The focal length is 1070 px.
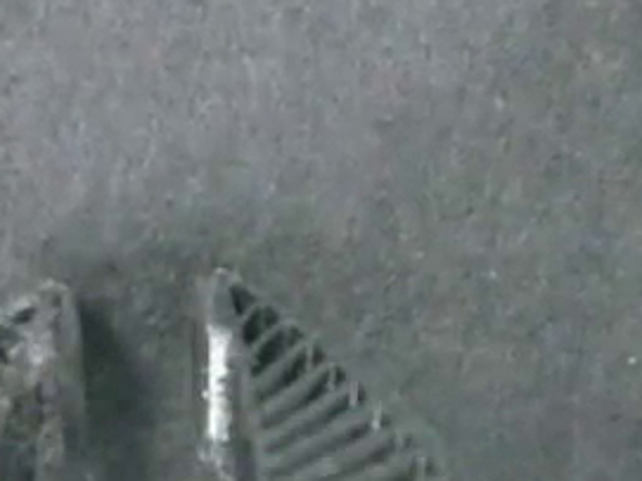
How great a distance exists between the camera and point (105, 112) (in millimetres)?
121

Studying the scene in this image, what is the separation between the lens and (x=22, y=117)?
0.12 metres

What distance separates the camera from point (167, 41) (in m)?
0.12

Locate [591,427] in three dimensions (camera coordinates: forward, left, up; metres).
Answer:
(0.142, -0.033, -0.023)

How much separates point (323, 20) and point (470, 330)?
0.04m

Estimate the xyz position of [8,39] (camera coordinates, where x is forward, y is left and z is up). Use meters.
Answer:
(0.118, 0.035, 0.023)

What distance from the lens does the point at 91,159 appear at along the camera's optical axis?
0.12 m

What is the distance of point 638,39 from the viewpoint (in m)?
0.14

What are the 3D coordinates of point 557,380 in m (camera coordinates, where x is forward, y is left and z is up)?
(0.140, -0.029, -0.017)

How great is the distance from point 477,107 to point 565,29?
1.4cm

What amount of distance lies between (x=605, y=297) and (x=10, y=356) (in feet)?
0.24

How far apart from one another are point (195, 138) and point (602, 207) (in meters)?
0.05

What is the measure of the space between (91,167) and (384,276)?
0.124ft

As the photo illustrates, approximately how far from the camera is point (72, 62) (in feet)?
0.39

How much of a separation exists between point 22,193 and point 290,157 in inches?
1.25

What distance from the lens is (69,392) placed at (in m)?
0.11

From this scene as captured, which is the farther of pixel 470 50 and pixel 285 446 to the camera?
pixel 470 50

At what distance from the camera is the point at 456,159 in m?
0.13

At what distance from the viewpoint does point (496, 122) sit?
13.3cm

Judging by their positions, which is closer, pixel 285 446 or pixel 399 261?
pixel 285 446
